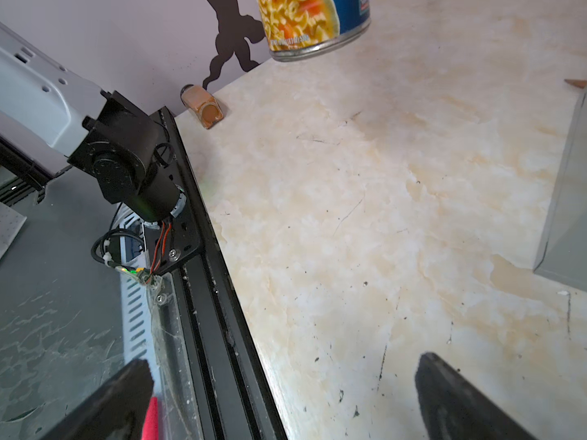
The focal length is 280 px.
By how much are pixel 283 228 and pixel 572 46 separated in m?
0.413

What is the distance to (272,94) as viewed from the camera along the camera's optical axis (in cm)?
49.3

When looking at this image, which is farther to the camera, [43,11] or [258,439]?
[43,11]

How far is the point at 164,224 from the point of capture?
367 mm

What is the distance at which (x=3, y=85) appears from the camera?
22.3 cm

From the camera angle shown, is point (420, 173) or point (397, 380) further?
point (420, 173)

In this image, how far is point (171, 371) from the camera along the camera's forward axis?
265 millimetres

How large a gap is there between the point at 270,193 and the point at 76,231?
33.7 centimetres

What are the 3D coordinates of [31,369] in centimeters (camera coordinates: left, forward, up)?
(30.9, 31.5, -16.5)

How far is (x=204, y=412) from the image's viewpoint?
0.789ft

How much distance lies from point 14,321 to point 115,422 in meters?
0.451

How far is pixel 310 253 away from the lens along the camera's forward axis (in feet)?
0.977

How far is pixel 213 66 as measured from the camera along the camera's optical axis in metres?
0.596

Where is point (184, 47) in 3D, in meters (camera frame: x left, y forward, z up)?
(0.227, 0.550, 0.334)

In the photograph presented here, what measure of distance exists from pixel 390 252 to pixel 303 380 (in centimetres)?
13.6

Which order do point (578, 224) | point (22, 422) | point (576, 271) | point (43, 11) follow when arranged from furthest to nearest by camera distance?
point (43, 11) → point (22, 422) → point (576, 271) → point (578, 224)

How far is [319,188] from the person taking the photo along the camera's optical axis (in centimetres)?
34.4

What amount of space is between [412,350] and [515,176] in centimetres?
19.3

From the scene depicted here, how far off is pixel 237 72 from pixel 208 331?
553 millimetres

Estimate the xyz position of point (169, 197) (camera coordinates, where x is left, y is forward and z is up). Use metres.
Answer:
(0.167, 0.359, 0.029)

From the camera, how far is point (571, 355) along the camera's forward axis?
0.652ft

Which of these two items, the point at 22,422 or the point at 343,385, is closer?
the point at 343,385

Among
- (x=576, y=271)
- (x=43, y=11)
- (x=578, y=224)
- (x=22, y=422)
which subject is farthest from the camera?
(x=43, y=11)
